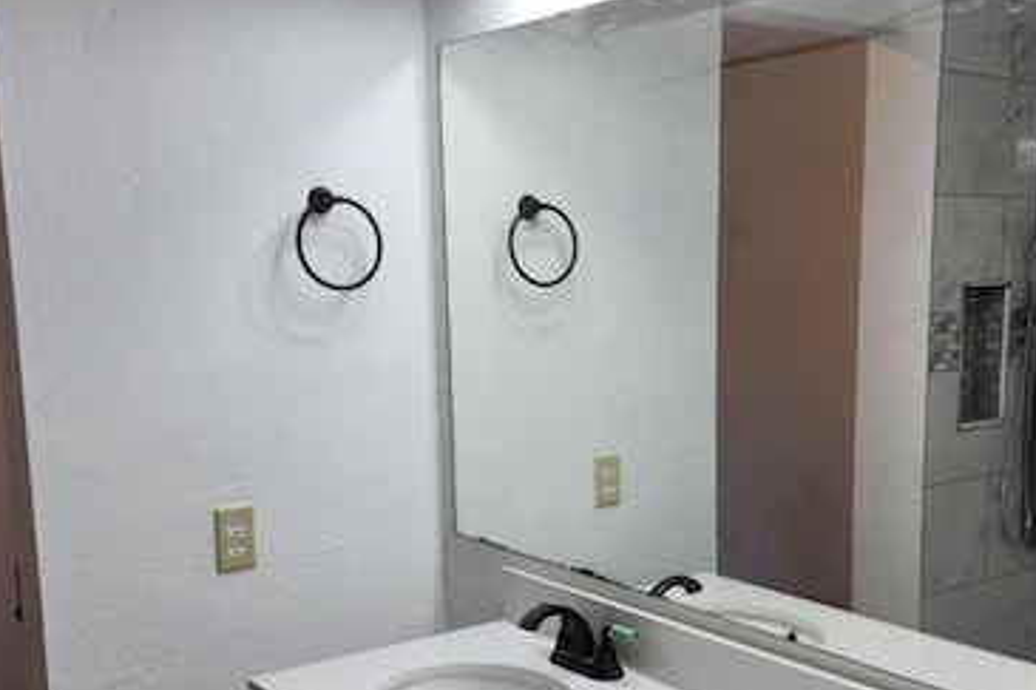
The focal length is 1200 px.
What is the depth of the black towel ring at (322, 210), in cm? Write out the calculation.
Endpoints: (328, 187), (328, 292)
Real size ≈ 18.9 cm
Apparent size = 292 − 187 = 105 px
Depth = focal length × real size / apparent size = 1200 × 18.9 / 105 = 216.0 cm
